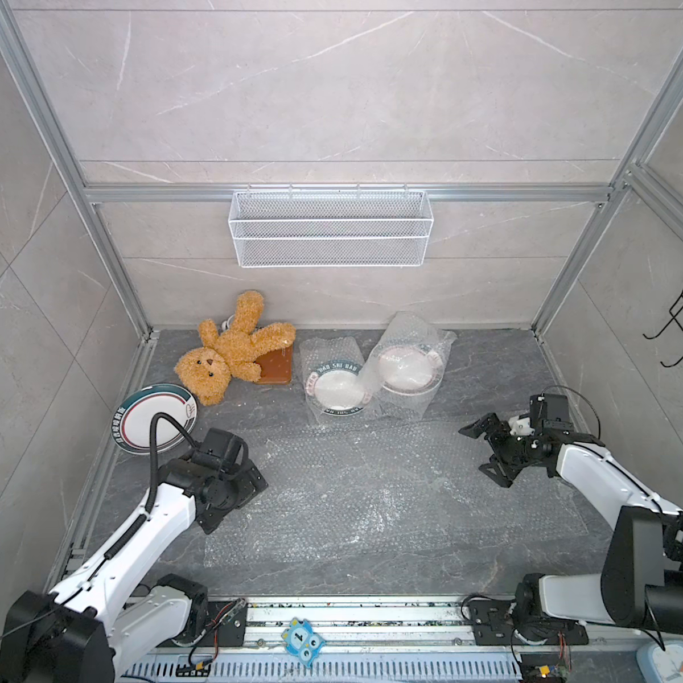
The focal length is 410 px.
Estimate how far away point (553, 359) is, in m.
1.223
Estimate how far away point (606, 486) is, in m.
0.528
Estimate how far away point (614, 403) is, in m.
0.986
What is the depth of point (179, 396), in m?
1.050
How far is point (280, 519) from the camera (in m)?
0.866
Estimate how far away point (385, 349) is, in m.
1.140
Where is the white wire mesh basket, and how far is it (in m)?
(357, 221), 0.873 m
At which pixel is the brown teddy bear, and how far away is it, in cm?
(205, 370), 101.9 cm
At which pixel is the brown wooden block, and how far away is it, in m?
(276, 364), 1.107 m
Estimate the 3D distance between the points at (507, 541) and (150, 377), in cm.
94.7
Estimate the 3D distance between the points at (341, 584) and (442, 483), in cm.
30.2
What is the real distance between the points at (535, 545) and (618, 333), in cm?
52.6
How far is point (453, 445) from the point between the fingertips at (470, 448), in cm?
7.7
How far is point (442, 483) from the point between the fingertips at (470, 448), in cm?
9.8
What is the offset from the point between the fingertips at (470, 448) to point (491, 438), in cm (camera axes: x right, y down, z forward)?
0.4, -4.1, -10.4
